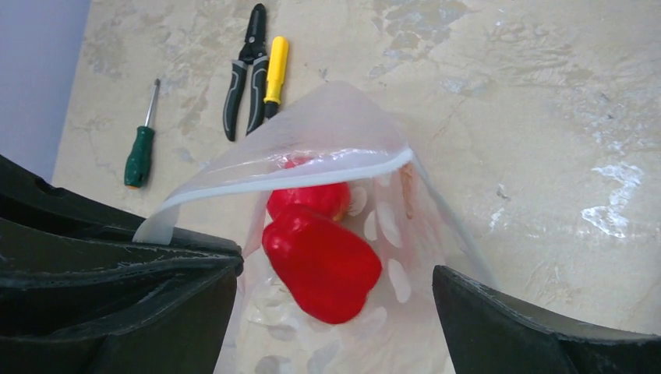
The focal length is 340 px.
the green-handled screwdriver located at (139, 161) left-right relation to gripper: Left.
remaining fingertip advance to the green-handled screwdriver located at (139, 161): 0.283m.
